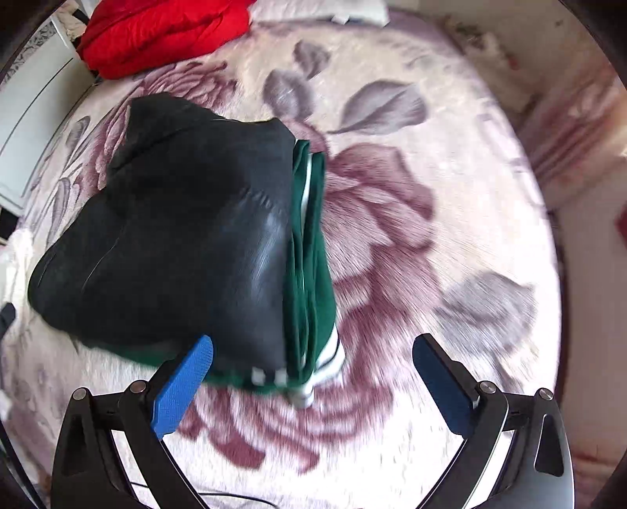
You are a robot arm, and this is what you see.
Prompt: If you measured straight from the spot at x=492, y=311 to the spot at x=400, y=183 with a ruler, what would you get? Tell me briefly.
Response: I'd say 0.135 metres.

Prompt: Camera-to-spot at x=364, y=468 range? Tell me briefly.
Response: Roughly 0.130 metres from the viewpoint.

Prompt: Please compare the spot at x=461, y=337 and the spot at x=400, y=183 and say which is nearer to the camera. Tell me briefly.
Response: Going with the spot at x=461, y=337.

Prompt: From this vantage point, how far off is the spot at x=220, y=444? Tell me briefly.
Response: It's 0.135 metres away.

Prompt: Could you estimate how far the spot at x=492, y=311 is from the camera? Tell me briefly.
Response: 0.155 metres, roughly.

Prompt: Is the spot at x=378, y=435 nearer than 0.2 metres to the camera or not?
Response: Yes

